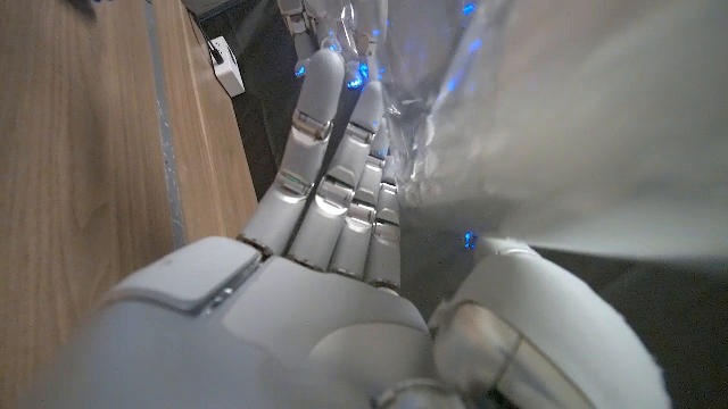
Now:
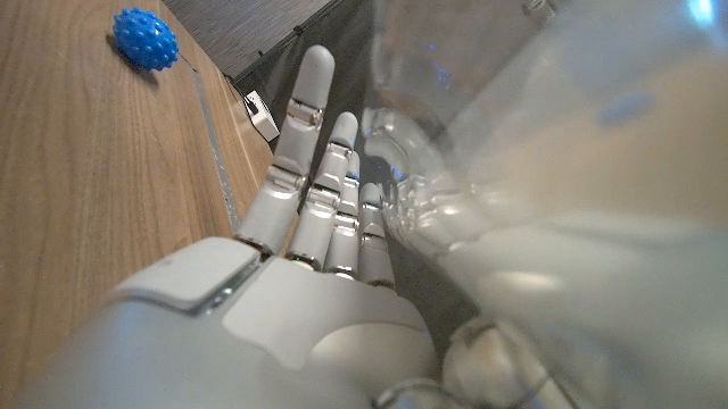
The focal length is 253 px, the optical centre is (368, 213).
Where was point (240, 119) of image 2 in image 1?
[199, 66]
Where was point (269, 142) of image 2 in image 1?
[232, 98]
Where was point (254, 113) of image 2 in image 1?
[218, 62]
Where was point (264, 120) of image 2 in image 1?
[228, 73]
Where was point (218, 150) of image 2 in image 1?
[166, 103]
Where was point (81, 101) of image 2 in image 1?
out of view
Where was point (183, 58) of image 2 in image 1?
out of view
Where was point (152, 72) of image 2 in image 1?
[90, 1]
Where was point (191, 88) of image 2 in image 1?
[140, 23]
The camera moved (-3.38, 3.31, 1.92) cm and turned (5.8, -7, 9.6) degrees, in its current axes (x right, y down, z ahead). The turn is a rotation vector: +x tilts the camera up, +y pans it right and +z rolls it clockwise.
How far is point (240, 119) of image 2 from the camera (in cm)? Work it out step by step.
Same point in image 1: (199, 66)
Lens distortion: small, but non-square pixels can throw off triangulation
Depth ~ 65.8 cm
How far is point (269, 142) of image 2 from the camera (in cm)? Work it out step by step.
Same point in image 1: (232, 98)
Lens distortion: small, but non-square pixels can throw off triangulation
Depth ~ 75.6 cm
